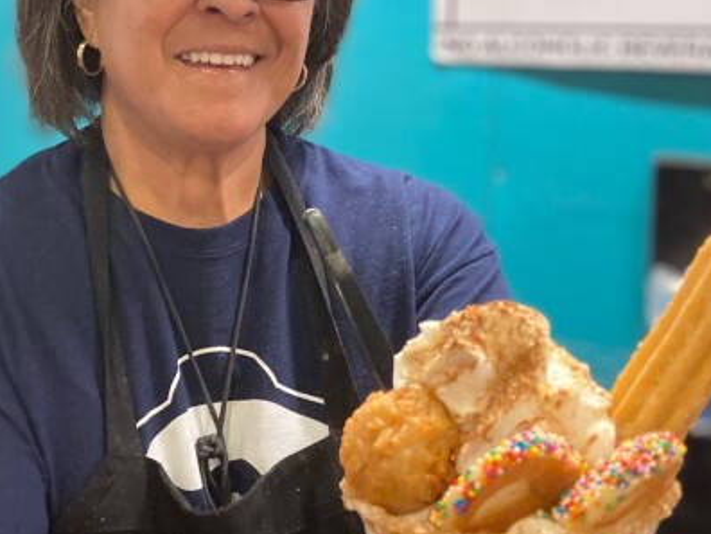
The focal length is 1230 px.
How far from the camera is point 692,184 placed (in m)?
1.88

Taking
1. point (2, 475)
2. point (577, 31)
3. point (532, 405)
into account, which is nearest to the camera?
point (532, 405)

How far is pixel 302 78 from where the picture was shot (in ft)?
2.57

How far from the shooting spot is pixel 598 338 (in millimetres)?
1861

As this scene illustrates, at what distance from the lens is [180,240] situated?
783 mm

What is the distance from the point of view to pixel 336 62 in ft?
2.79

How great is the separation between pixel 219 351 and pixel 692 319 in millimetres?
296

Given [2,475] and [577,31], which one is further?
[577,31]

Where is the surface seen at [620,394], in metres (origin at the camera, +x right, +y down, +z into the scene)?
(0.13, 0.06, 0.64)

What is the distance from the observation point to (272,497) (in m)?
0.77

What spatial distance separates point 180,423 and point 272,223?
14cm

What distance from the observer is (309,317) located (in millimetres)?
788

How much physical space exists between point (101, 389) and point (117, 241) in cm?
10

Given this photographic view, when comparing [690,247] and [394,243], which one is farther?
[690,247]

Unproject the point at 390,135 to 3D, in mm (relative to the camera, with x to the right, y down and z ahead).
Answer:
(26, -101, 959)

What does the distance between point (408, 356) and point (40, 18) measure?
341mm

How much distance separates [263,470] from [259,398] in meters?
0.05

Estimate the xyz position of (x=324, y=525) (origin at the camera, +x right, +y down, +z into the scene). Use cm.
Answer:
(-2, 17, 79)

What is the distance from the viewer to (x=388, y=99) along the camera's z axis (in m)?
1.03

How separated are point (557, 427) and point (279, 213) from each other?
27 centimetres

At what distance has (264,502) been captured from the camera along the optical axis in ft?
2.50

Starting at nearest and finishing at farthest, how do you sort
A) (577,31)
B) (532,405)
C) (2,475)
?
(532,405) < (2,475) < (577,31)
